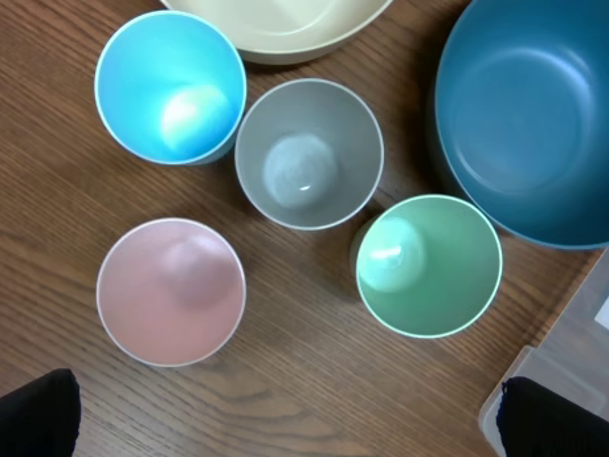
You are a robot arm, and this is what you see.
### Reading the image from its top edge downward, does the green cup at (x=428, y=252) come before the light blue cup at (x=168, y=78)?
no

### Which side of the green cup at (x=428, y=252) is the midpoint between the pink cup at (x=172, y=290) and the green cup at (x=428, y=252), left or right?
left

### Which direction, left or right, in the image should the green cup at (x=428, y=252) be carried to place it onto the pink cup at (x=172, y=290)?
left

### If the photo were rotated 90 degrees clockwise, which would be further left: the green cup at (x=428, y=252) or the light blue cup at (x=168, y=78)?
the green cup

